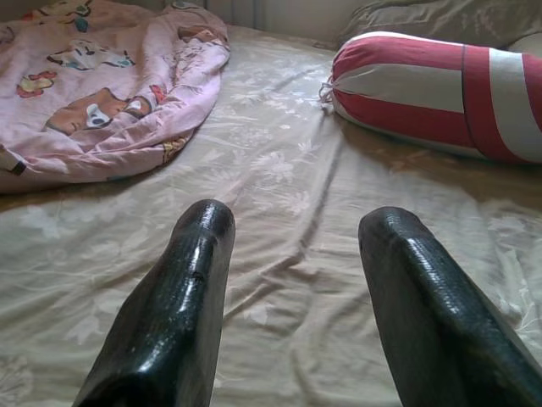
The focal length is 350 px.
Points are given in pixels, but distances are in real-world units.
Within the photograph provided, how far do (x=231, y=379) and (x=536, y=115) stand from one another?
0.661 meters

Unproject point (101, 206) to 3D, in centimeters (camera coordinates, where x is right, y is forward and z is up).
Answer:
(-23.5, 46.7, -0.4)

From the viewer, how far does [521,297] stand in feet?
1.424

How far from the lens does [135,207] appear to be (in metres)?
0.478

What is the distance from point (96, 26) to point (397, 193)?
1000mm

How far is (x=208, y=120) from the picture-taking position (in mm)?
701

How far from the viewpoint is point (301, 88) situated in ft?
2.953

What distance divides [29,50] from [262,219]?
73.9 centimetres

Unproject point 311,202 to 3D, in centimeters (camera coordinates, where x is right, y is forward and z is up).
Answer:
(6.2, 54.0, 0.2)

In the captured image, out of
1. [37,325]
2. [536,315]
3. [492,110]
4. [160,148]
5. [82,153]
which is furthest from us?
[492,110]

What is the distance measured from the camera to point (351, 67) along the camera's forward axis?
0.697 metres

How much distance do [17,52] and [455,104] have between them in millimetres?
942

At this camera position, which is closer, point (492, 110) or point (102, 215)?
point (102, 215)

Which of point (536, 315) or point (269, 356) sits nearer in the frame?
point (269, 356)

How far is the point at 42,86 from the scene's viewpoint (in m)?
0.693

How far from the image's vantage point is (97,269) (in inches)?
15.43

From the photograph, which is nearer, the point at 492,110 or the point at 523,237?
the point at 523,237

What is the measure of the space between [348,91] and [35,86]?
0.640 m

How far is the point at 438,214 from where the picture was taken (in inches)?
21.85

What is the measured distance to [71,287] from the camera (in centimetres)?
36.9

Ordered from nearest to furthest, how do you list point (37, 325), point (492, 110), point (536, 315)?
point (37, 325) < point (536, 315) < point (492, 110)

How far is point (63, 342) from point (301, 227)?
0.310 metres

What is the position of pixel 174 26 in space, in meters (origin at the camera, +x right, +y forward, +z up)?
(-0.287, 1.002, 0.524)
